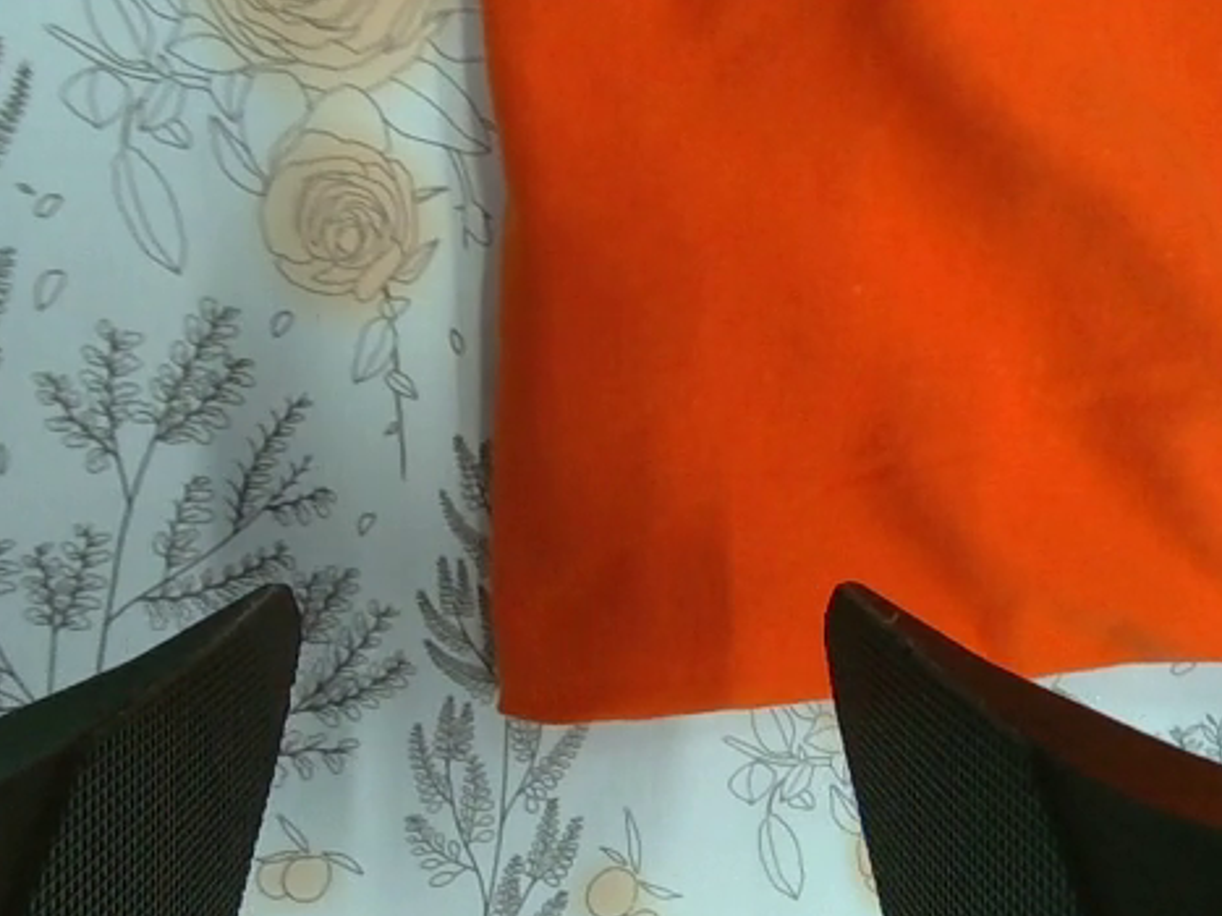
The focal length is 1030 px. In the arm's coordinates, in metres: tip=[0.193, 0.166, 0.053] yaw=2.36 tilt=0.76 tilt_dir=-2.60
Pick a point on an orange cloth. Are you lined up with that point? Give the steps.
Orange cloth: at (953, 242)
Spot straight below the gripper: (519, 558)
Error right in the image ≈ 0.076 m
Error up in the image ≈ 0.056 m
Image right, in the arm's axes = (cos(yaw), sin(yaw)) = (cos(2.36), sin(2.36)) = (-0.710, 0.704)
Image up, in the arm's axes = (-sin(yaw), cos(yaw)) = (-0.704, -0.710)
Move = error right * image right + error up * image up = 0.076 * (-0.710, 0.704) + 0.056 * (-0.704, -0.710) = (-0.093, 0.014) m
Goal = tip + move = (0.193, 0.166) + (-0.093, 0.014) = (0.100, 0.180) m
Distance to move = sqrt((-0.093)^2 + 0.014^2) = 0.094 m
Lined up (within 0.02 m)? 0.094 >= 0.02, so no
